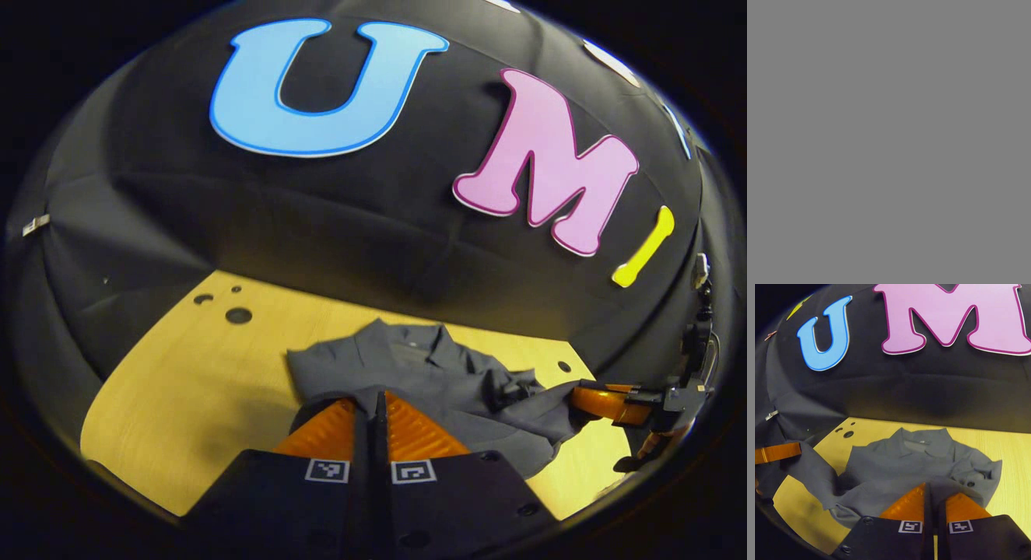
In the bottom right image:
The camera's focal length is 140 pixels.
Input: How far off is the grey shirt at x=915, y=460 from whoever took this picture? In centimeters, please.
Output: 36.8 centimeters
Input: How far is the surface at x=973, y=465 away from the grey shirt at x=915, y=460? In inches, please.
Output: 6.2 inches
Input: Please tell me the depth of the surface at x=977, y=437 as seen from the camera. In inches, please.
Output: 15.3 inches
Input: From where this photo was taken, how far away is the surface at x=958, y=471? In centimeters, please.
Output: 27.7 centimeters
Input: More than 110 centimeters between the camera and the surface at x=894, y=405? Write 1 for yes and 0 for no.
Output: 0
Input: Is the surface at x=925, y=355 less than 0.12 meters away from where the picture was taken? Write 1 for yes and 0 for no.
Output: 0
